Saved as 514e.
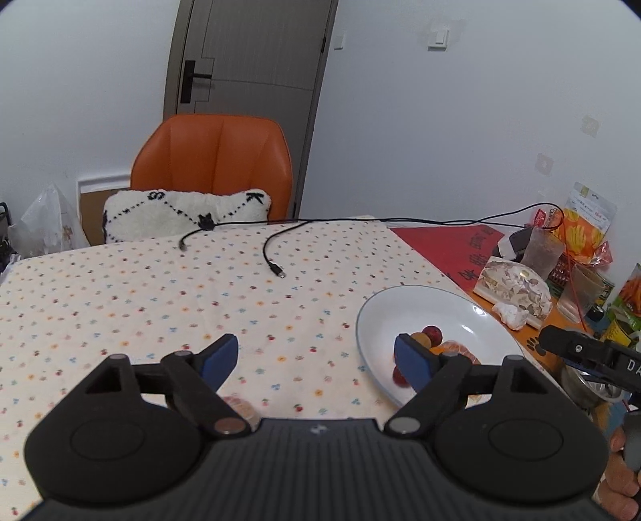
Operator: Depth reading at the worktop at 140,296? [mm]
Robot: 310
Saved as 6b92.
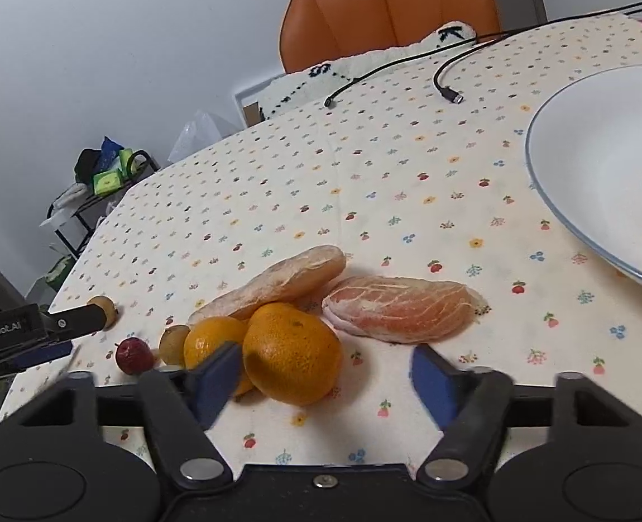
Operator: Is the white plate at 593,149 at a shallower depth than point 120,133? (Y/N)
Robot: Y.
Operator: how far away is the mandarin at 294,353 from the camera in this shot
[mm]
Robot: 164
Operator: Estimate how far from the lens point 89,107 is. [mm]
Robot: 1642
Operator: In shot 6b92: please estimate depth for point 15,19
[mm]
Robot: 1308
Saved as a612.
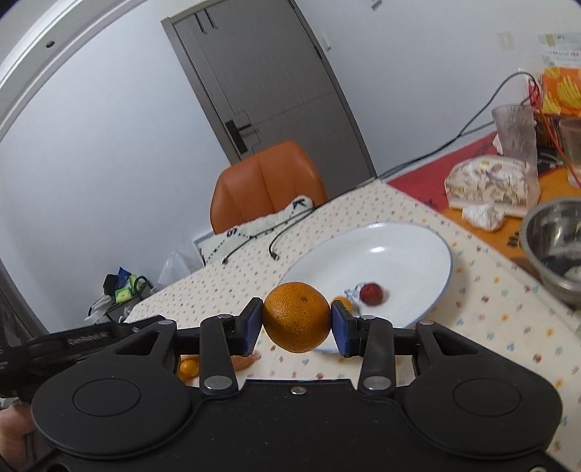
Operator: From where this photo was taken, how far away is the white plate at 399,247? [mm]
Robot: 321
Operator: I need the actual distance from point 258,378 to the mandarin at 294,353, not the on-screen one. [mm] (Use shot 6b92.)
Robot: 21
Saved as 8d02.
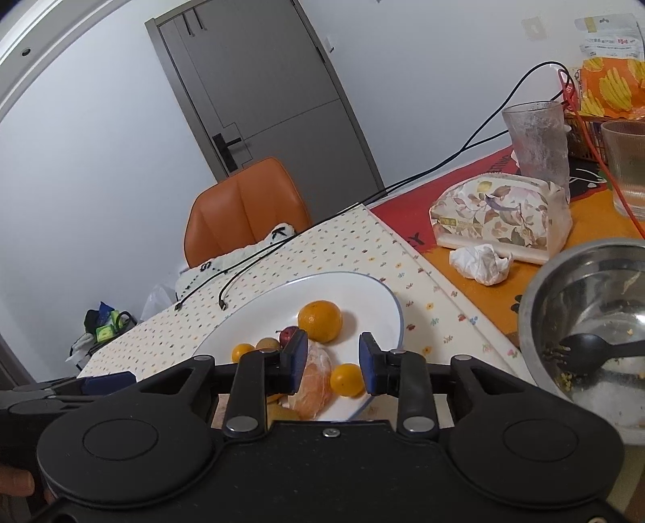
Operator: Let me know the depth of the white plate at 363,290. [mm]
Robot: 259
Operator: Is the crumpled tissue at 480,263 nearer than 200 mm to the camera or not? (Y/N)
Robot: N.
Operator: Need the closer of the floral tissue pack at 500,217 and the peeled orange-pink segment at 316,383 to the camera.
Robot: peeled orange-pink segment
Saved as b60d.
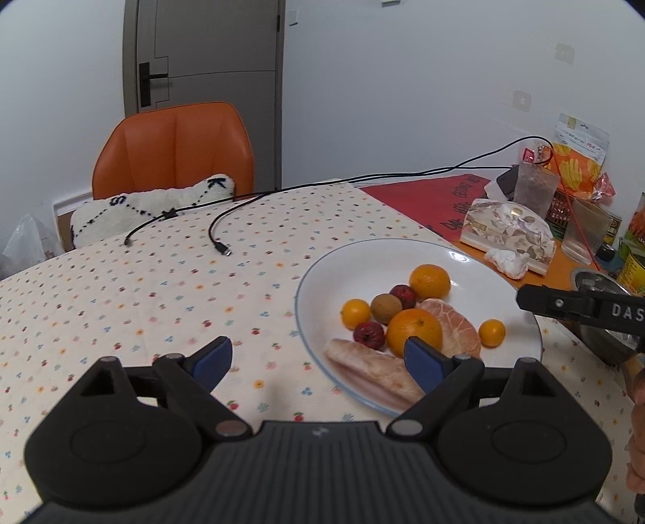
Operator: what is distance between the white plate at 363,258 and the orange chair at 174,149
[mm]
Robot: 712
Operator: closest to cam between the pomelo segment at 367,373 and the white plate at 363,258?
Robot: pomelo segment
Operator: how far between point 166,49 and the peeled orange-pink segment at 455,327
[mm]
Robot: 1647
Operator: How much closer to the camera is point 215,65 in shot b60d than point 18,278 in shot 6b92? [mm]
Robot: 1095
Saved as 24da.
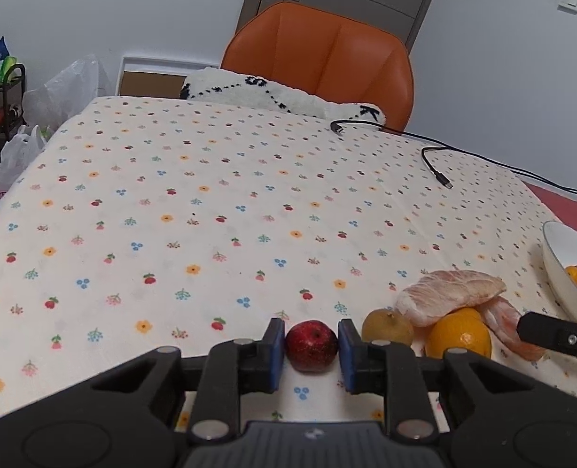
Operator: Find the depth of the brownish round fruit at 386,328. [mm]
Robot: 166
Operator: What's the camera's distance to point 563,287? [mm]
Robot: 247
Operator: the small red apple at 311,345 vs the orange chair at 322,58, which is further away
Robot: orange chair
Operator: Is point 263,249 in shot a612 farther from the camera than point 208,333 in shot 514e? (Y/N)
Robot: Y.
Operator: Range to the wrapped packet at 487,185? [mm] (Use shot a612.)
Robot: 300
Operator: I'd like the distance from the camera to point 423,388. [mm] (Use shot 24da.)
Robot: 73
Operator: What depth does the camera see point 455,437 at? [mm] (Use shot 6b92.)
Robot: 67
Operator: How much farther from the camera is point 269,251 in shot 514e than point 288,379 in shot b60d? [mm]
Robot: 240
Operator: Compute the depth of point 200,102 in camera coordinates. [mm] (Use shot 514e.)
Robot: 1288
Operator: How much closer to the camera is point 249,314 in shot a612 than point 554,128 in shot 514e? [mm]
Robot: 465
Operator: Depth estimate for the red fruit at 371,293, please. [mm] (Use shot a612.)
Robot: 274
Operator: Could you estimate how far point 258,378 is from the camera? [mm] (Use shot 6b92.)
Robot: 170
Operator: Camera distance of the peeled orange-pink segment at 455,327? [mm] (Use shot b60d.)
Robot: 223
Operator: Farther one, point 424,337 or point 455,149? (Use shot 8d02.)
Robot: point 455,149
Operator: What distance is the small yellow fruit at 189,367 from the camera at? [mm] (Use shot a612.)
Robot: 297
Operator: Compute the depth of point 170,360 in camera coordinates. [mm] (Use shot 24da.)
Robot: 91
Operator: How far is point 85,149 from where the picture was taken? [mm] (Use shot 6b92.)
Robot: 1667
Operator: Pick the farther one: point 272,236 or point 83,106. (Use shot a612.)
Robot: point 83,106
